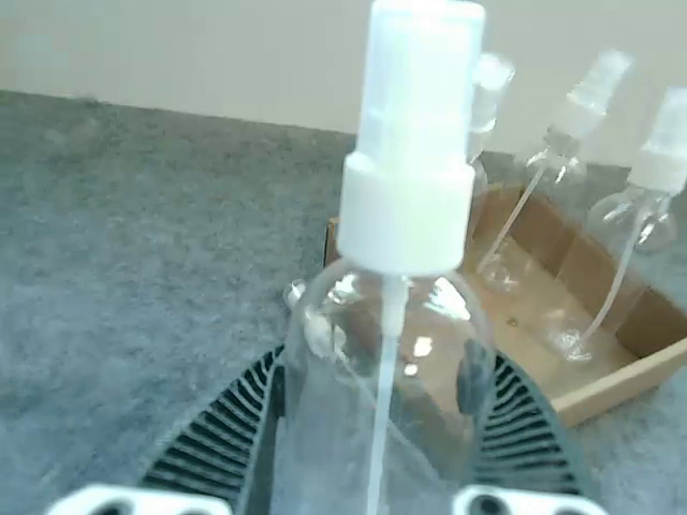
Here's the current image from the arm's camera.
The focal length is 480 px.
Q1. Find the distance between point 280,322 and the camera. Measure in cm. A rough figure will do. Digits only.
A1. 28

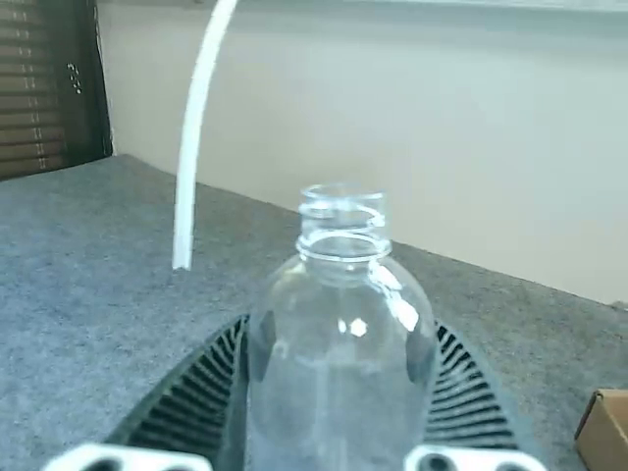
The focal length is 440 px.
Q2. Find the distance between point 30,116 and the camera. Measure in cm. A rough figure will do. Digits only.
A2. 62

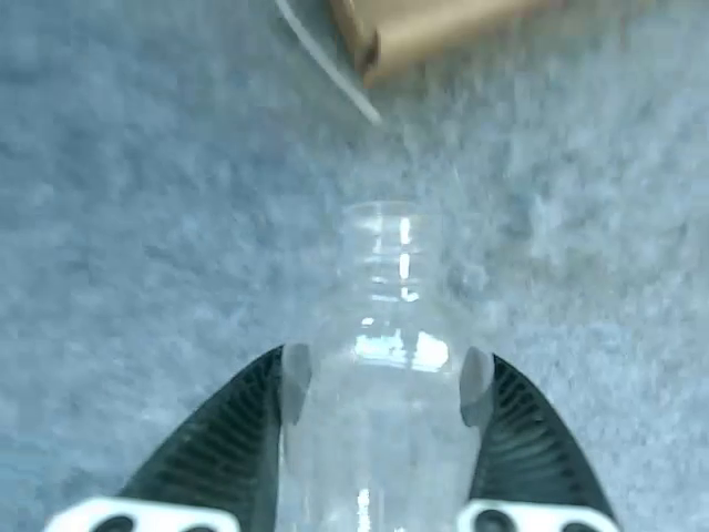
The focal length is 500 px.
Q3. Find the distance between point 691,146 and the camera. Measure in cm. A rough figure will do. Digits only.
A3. 19

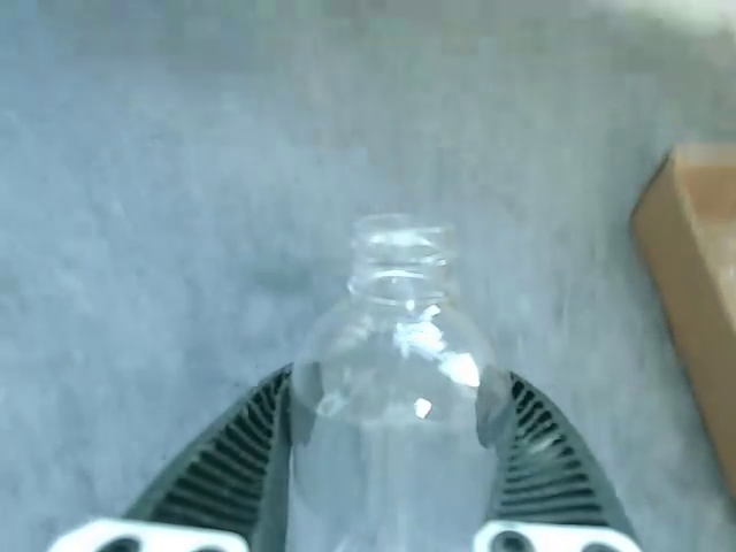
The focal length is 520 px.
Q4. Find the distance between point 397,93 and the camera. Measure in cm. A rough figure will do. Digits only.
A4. 30

